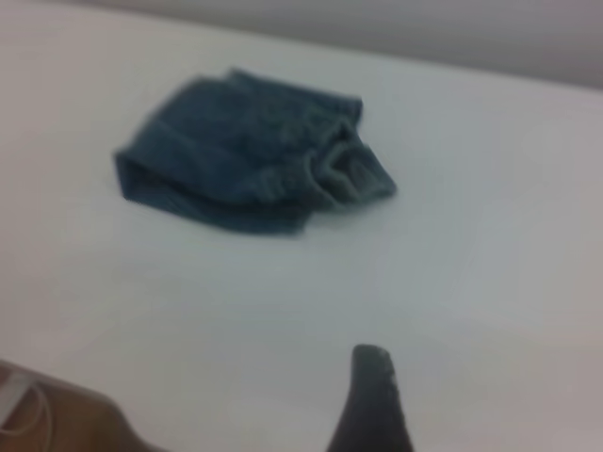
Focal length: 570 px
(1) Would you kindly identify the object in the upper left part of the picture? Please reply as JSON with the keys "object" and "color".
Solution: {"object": "crumpled or folded cloth", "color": "dark blue"}
(2) Give me the direct distance from the spot located at (236,155) to pixel (77,17). Roughly is fine. Write numbers in words.
Solution: Four hundred seventy-nine millimetres.
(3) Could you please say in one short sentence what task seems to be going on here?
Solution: The robot seems to be about to handle a piece of fabric, perhaps to fold or pick it up.
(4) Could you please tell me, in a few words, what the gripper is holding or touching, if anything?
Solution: Nothing that can be seen.
